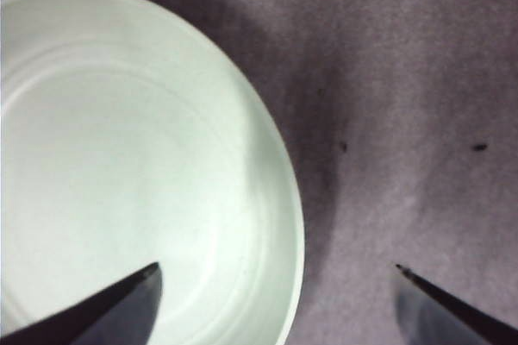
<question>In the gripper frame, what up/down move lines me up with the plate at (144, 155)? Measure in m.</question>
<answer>up by 0.024</answer>
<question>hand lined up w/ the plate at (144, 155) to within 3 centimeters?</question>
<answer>No</answer>
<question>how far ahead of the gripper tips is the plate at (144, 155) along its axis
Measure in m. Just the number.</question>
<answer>0.065</answer>
